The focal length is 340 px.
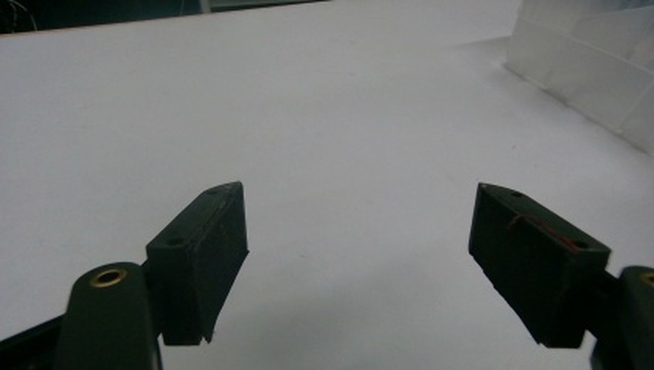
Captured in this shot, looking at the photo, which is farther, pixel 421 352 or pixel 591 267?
pixel 421 352

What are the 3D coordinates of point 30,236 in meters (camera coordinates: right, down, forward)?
(-0.158, 0.027, 0.177)

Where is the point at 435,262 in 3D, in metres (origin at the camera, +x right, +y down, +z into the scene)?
(0.059, 0.042, 0.181)

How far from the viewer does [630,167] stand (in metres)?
0.25

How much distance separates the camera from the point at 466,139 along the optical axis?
257mm

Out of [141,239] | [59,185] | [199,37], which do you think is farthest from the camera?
[199,37]

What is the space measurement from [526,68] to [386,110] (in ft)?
0.52

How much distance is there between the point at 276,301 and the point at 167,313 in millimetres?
99

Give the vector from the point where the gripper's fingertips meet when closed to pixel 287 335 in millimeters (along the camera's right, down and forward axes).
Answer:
(-27, 60, 37)

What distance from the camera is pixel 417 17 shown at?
42.2 cm

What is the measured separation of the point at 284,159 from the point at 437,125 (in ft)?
0.41

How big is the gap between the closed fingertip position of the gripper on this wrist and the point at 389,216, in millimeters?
92

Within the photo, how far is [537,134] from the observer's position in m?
0.27

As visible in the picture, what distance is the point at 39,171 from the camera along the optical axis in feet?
0.69

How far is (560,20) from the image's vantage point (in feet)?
0.93

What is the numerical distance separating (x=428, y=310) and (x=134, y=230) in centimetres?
16.1

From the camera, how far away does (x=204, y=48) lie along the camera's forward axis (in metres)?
0.33

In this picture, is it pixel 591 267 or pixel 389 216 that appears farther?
pixel 389 216

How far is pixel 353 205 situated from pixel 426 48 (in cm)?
24.3

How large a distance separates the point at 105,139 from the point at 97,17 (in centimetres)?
156.1

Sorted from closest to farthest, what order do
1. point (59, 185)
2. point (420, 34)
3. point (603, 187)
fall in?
point (59, 185)
point (603, 187)
point (420, 34)

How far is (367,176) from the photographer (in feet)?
0.73

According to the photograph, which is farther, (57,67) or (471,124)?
(57,67)

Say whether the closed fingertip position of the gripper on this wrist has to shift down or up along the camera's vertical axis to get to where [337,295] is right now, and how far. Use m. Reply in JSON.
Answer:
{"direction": "down", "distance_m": 0.047}

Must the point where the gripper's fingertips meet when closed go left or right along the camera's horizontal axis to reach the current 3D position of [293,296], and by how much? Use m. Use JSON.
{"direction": "left", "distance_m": 0.026}

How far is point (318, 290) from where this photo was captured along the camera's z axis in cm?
16.7

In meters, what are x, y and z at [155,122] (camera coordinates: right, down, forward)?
(-0.128, -0.047, 0.249)
